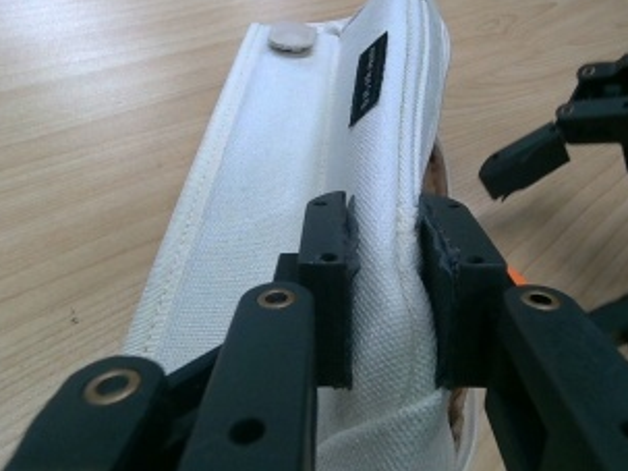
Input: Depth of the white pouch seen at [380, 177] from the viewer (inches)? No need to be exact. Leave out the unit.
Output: 5
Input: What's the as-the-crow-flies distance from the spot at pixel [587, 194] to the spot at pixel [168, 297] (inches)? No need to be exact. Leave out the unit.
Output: 9
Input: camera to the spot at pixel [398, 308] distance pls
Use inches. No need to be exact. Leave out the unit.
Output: 4
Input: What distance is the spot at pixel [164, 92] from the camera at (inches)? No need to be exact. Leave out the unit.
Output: 10
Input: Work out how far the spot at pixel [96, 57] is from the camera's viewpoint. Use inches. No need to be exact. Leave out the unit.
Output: 10
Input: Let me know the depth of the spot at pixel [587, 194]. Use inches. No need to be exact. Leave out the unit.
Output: 10
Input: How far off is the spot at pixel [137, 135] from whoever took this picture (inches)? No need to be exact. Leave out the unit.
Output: 9
